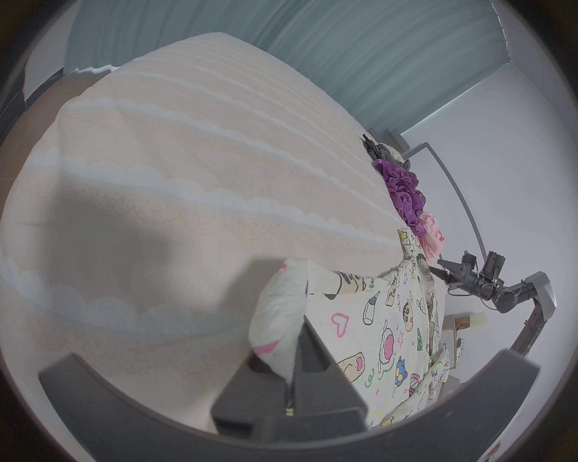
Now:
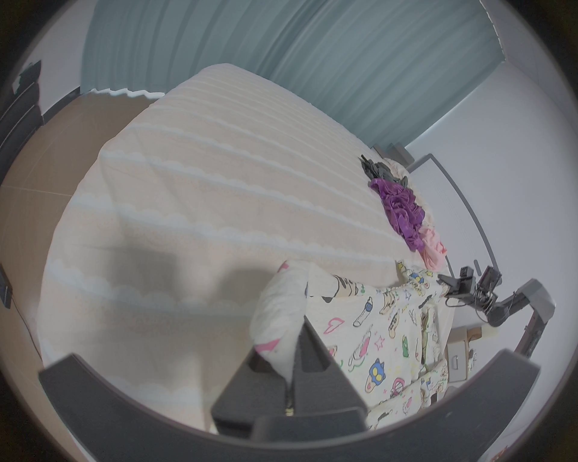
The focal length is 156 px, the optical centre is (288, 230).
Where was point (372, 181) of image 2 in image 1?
[375, 162]
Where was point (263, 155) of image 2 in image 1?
[267, 112]
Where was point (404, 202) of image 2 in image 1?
[407, 185]
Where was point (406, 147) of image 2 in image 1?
[402, 134]
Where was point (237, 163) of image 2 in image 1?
[235, 114]
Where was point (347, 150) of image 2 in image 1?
[349, 127]
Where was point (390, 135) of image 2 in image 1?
[387, 120]
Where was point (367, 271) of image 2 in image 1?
[384, 255]
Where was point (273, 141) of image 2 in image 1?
[277, 101]
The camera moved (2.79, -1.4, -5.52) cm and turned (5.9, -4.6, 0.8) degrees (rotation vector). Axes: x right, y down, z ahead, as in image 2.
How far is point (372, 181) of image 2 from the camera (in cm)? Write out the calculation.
In image 1: (375, 162)
Lens distortion: too large to triangulate
Depth by eye ≈ 51.8 cm
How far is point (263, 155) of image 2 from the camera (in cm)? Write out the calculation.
In image 1: (267, 112)
Lens distortion: too large to triangulate
Depth by eye ≈ 26.6 cm
